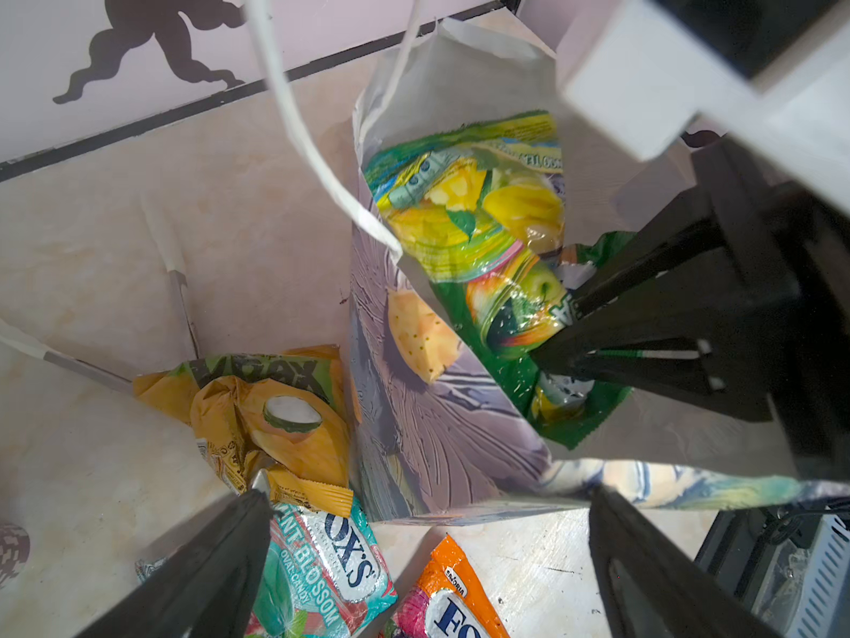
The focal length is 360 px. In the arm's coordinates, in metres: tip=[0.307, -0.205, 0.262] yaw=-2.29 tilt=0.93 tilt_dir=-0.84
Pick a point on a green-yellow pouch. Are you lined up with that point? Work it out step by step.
Green-yellow pouch: at (474, 205)
Where the gripper would land if lowered vertically: (374, 499)
Offset right in the picture ≈ 0.022 m
Offset up in the picture ≈ 0.103 m
Picture right, in the arm's axes = (cos(yaw), sin(yaw)) = (cos(-2.29), sin(-2.29)) = (-0.659, -0.752)
Picture up, in the arm's axes = (-sin(yaw), cos(yaw)) = (0.752, -0.659)
Move = offset right · picture right + offset up · picture up = 0.022 · (-0.659, -0.752) + 0.103 · (0.752, -0.659) = (0.063, -0.084) m
New position = tip + move = (0.307, -0.205) + (0.063, -0.084) = (0.370, -0.289) m
Distance to move = √(0.063² + (-0.084)²) = 0.105 m
Lined up (within 0.02 m)? 0.105 ≥ 0.02, so no
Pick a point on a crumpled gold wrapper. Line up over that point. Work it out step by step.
Crumpled gold wrapper: at (268, 423)
Where the gripper would land if lowered vertically: (374, 499)
Offset right in the picture ≈ -0.081 m
Offset up in the picture ≈ 0.045 m
Picture right, in the arm's axes = (cos(yaw), sin(yaw)) = (cos(-2.29), sin(-2.29)) = (-0.659, -0.752)
Picture up, in the arm's axes = (-sin(yaw), cos(yaw)) = (0.752, -0.659)
Move = offset right · picture right + offset up · picture up = -0.081 · (-0.659, -0.752) + 0.045 · (0.752, -0.659) = (0.087, 0.031) m
New position = tip + move = (0.307, -0.205) + (0.087, 0.031) = (0.394, -0.174) m
Distance to move = √(0.087² + 0.031²) = 0.092 m
Lined up already (within 0.02 m)? 0.092 ≥ 0.02, so no
